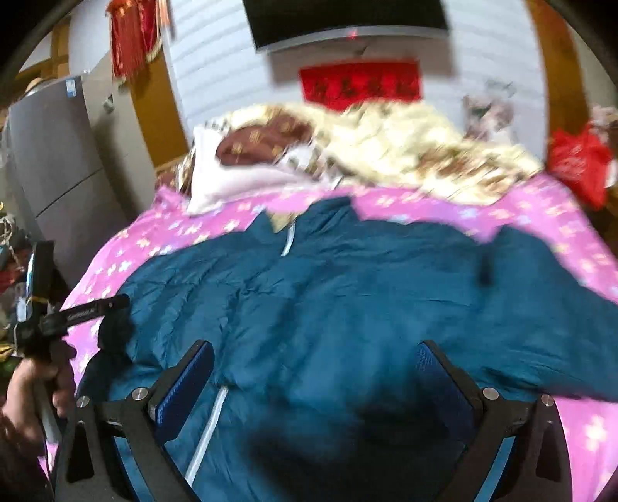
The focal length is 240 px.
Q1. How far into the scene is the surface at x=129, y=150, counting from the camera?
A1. 104.5 cm.

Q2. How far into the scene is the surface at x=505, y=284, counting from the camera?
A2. 16.7 cm.

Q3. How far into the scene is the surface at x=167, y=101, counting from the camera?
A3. 82.4 cm.

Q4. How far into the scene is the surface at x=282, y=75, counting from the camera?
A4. 74.4 cm.

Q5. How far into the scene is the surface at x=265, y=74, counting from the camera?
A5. 74.5 cm.

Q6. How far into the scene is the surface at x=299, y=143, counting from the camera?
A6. 59.1 cm.

